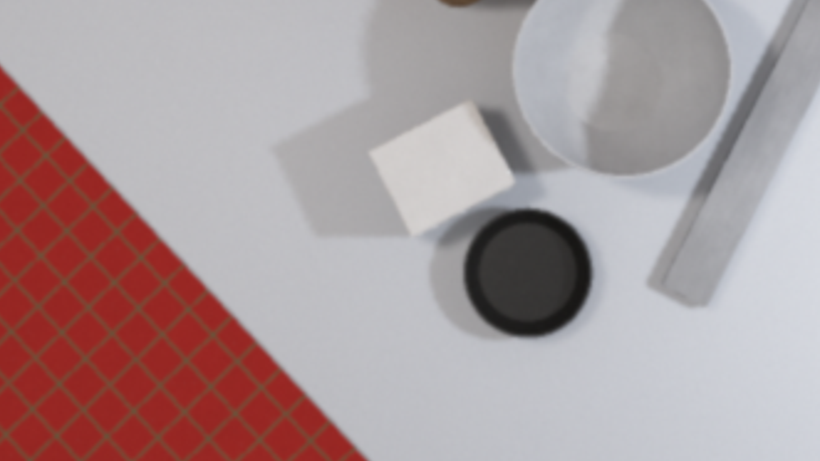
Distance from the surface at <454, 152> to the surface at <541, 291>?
114 millimeters
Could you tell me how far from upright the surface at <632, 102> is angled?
90 deg
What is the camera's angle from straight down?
5 deg
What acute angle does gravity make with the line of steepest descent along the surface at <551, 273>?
90 deg
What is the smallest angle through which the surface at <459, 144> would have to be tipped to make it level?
0 deg
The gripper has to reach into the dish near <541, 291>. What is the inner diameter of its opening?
81 millimeters
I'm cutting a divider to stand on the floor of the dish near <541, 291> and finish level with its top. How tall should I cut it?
14 millimeters
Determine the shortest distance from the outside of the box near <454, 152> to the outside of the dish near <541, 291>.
12 millimeters
